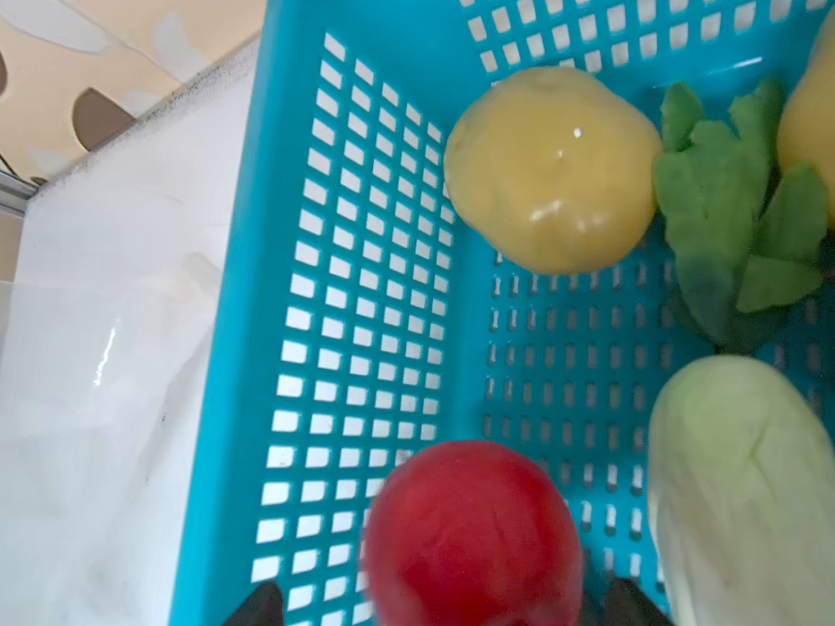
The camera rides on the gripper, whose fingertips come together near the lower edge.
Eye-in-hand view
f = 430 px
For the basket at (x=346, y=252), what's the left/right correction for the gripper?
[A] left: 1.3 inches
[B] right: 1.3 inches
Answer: A
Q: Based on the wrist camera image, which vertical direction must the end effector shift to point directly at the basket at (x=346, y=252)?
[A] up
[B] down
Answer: A
